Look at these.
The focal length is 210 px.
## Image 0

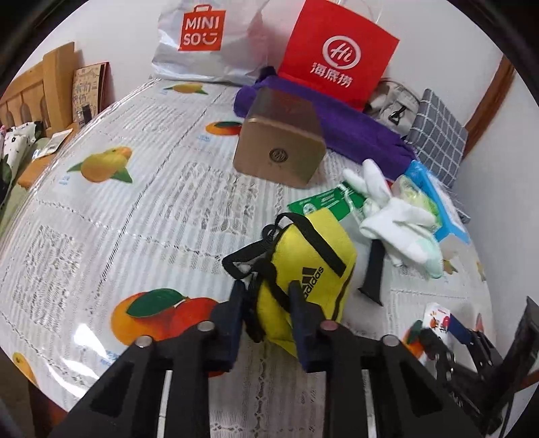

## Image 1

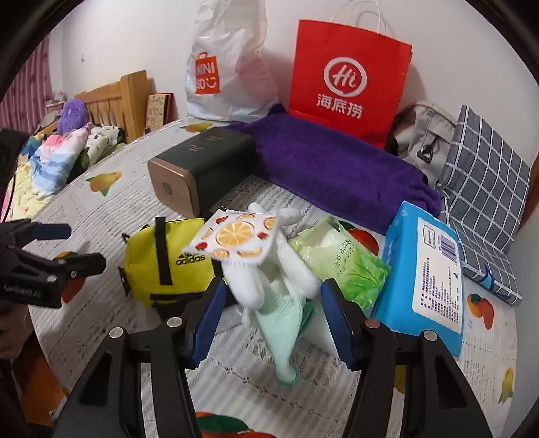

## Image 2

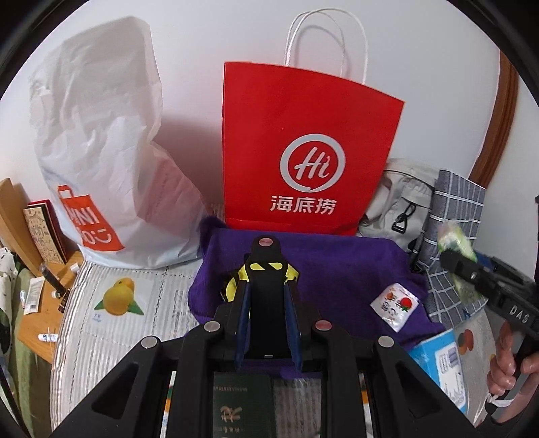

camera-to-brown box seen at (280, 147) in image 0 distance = 17.8 centimeters
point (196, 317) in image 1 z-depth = 7.6 centimeters
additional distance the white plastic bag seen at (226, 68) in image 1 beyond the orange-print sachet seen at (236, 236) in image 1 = 17.8 centimeters
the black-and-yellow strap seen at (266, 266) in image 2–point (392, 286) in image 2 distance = 26.0 centimeters
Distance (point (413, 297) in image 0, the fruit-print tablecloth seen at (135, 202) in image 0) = 29.6 centimeters
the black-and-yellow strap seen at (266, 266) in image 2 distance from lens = 12.9 centimeters
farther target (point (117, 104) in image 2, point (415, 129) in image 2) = point (415, 129) in image 2
